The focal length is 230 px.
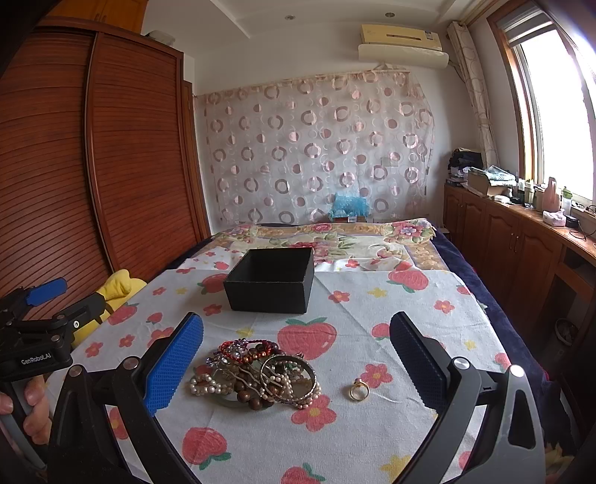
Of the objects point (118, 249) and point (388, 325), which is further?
point (118, 249)

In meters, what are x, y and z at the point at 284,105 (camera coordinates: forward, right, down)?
(1.858, -0.124, -1.381)

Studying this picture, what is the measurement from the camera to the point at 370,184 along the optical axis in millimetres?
2031

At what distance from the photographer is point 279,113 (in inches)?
74.72

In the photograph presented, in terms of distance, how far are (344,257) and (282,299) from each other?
2.741 ft

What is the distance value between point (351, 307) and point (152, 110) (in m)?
1.354

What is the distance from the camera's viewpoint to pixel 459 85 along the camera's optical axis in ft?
4.572

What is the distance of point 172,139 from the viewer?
3.661 ft

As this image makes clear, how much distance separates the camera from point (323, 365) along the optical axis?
246 millimetres

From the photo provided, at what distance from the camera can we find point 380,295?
0.358m

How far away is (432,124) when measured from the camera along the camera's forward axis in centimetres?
164.6

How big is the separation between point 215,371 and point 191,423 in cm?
7.6

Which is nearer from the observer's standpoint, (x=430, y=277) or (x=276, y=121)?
(x=430, y=277)

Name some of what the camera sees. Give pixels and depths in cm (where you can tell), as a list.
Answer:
- black box (268, 294): 33.5 cm
- strawberry cloth (373, 298): 35.4 cm
- window (555, 112)

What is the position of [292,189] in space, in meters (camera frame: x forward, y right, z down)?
(2.170, -0.043, -0.596)

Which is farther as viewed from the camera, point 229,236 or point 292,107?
point 292,107

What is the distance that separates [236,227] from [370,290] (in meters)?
1.389

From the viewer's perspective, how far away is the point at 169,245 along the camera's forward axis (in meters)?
1.163
